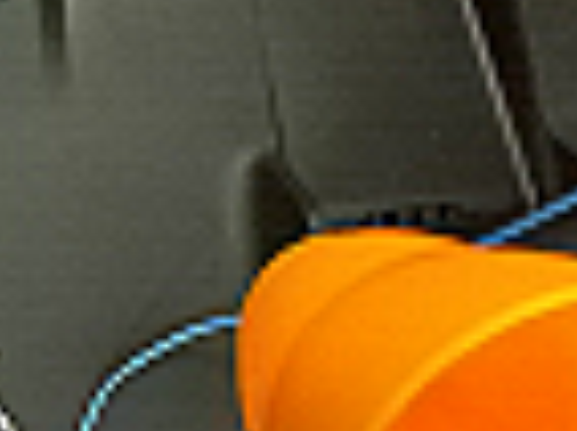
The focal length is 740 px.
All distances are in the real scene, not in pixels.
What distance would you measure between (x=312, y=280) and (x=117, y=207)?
27.0 cm

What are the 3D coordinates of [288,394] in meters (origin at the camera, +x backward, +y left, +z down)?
(-0.143, 0.001, 0.033)

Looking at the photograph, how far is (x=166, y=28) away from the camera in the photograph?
1.460 feet

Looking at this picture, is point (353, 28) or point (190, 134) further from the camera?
point (353, 28)

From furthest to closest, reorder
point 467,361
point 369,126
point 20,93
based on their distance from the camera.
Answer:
point 369,126 → point 20,93 → point 467,361

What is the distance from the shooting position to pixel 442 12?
56.4 centimetres

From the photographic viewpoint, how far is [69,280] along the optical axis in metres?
0.400

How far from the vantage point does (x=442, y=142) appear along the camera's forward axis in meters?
0.539

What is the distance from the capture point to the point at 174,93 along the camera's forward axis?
0.441 metres

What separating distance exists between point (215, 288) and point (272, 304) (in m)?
0.260

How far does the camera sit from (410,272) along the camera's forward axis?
0.149 m

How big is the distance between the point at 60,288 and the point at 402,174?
24.5 centimetres

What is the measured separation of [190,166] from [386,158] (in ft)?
0.486

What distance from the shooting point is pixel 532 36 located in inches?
21.45

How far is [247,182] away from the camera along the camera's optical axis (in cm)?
44.8

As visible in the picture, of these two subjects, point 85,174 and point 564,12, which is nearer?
point 85,174

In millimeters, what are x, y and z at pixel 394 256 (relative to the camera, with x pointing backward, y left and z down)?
(-164, -21, 8)

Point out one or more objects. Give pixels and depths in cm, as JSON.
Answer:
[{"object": "orange bowl", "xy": [516, 386], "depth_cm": 17.8}]
